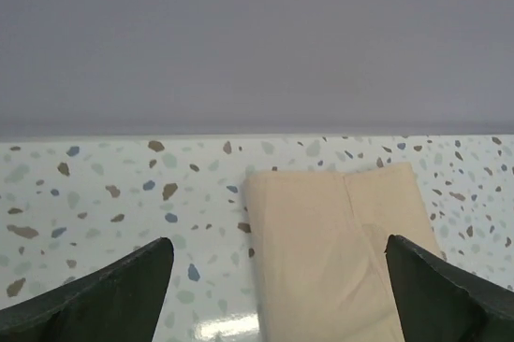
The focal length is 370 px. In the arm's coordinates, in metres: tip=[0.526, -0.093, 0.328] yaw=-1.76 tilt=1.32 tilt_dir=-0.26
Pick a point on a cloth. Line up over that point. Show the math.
Cloth: pixel (322, 225)
Going straight down, the gripper lands at: (213, 319)
Offset right in the picture ~ 0.133 m
Offset up in the picture ~ 0.125 m
Picture right, in the arm's axes = (cos(yaw), sin(yaw)) = (cos(-1.76), sin(-1.76)) = (-0.188, -0.982)
Picture up, in the arm's axes = (-sin(yaw), cos(yaw)) = (0.982, -0.188)
Move = offset right * picture right + offset up * picture up = 0.133 * (-0.188, -0.982) + 0.125 * (0.982, -0.188) = (0.098, -0.154) m
Goal = tip + move = (0.526, -0.093) + (0.098, -0.154) = (0.624, -0.247) m
Length of the move = sqrt(0.098**2 + (-0.154)**2) = 0.183 m
Lined up before the move (within 0.02 m)? 0.183 >= 0.02, so no
